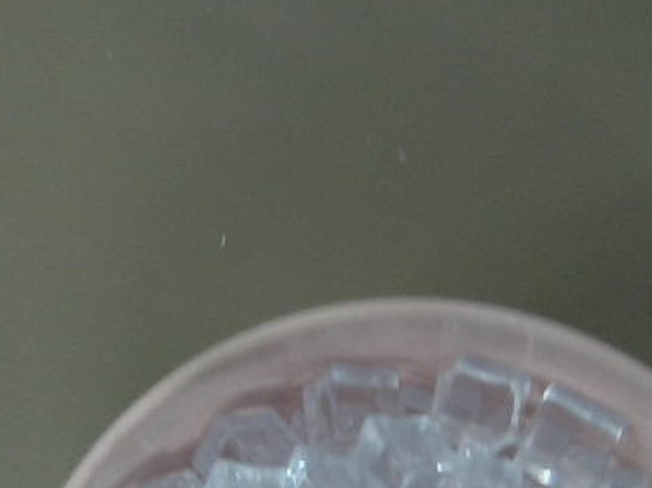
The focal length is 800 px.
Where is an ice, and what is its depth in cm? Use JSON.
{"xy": [353, 390], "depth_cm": 23.1}
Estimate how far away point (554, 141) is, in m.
0.27
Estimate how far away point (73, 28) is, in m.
0.30
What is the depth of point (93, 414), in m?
0.29
